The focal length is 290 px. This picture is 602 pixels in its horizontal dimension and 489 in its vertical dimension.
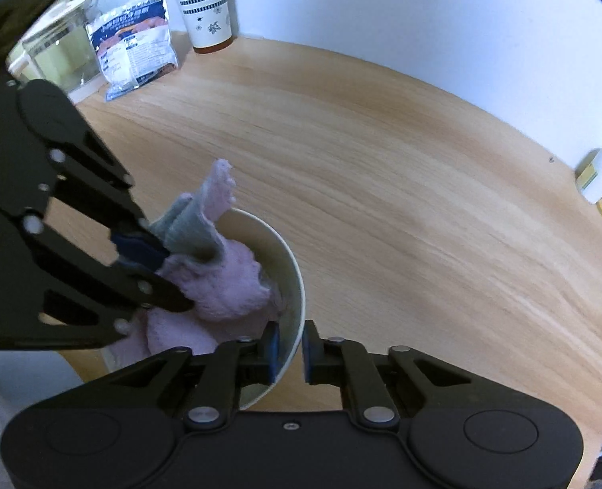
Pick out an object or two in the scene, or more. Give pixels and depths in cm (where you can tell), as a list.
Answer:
- cloth (223, 279): 14.8 cm
- small jar (593, 175)
- patterned paper cup (207, 16): 32.1 cm
- foil snack bag (135, 52): 31.6 cm
- clear container (59, 60)

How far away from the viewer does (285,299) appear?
0.143 metres

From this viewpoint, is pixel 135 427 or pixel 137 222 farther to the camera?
pixel 137 222

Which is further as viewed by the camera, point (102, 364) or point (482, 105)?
point (482, 105)

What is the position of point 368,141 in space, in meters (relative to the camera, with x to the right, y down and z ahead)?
(0.064, -0.098, 0.268)

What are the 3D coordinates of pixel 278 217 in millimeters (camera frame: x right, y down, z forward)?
(-18, -21, 234)

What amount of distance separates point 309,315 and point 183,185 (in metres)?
0.162

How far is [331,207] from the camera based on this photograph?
236mm

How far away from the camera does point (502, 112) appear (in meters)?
0.279

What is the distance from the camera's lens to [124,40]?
11.90 inches

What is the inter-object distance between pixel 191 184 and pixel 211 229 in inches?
5.75

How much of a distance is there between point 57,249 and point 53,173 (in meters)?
0.035

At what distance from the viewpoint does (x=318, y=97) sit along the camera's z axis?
30.2 cm

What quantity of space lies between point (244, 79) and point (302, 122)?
4.67 inches

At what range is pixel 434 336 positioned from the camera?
7.30 inches

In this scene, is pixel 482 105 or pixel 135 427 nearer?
pixel 135 427

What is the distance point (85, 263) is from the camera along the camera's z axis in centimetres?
8.9

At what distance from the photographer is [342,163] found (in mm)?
255
